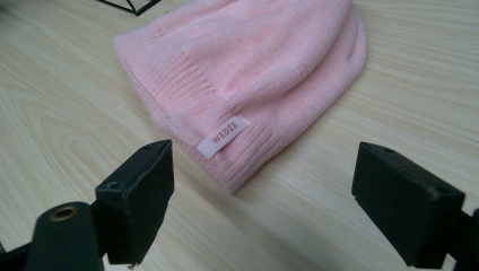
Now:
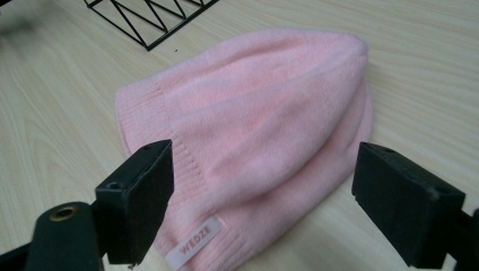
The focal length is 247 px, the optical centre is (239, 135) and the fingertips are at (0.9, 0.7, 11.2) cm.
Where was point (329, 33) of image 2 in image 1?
out of view
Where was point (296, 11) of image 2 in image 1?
out of view
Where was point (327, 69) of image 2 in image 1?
out of view
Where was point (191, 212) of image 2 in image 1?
[214, 114]
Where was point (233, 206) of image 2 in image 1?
[255, 104]
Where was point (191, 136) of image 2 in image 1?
[202, 57]
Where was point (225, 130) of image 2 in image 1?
[235, 49]
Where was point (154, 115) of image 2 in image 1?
[160, 48]
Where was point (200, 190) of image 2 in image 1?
[217, 103]
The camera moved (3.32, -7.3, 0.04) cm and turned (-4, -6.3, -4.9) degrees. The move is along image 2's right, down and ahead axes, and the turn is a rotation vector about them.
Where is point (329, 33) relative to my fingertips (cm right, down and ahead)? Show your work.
Same point in image 1: out of view, so can't triangulate
Depth ≈ 20.4 cm
Right of the camera = (x − centre x) × depth / focal length = (329 − 239) × 20.4 / 247 = 7.4 cm
Down from the camera = (y − centre y) × depth / focal length = (33 − 135) × 20.4 / 247 = -8.4 cm
Offset = (right, down, depth) − fingertips = (7.4, -8.4, 20.4) − (0.9, 0.7, 11.2) = (6.5, -9.1, 9.2) cm
Between the fingers? no
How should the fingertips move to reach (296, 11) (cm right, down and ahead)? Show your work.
Same point in image 1: out of view, so can't triangulate
Depth ≈ 28.3 cm
Right of the camera = (x − centre x) × depth / focal length = (296 − 239) × 28.3 / 247 = 6.5 cm
Down from the camera = (y − centre y) × depth / focal length = (11 − 135) × 28.3 / 247 = -14.2 cm
Offset = (right, down, depth) − fingertips = (6.5, -14.2, 28.3) − (0.9, 0.7, 11.2) = (5.6, -14.9, 17.1) cm
Between the fingers? no
